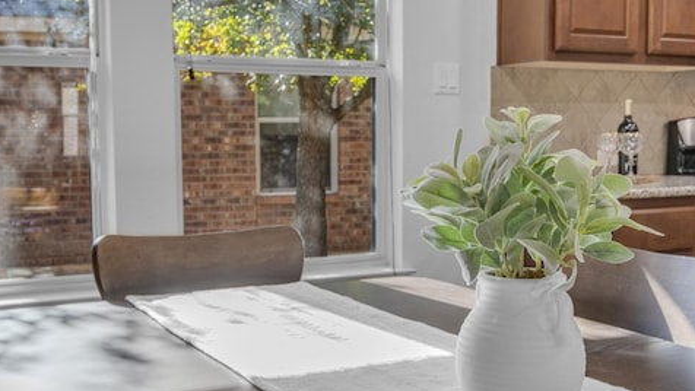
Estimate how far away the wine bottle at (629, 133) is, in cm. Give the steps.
Edges: (628, 98), (628, 175)
Actual size ≈ 32.5 cm
Size in the image = 175 - 98 = 77 px
Focal length ≈ 860 px
Distance = focal length · actual size / size in the image = 860 · 32.5 / 77 = 363.0 cm
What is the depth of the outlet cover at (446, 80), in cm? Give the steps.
Edges: (446, 62), (446, 95)
Actual size ≈ 12.0 cm
Size in the image = 95 - 62 = 33 px
Distance = focal length · actual size / size in the image = 860 · 12.0 / 33 = 312.7 cm
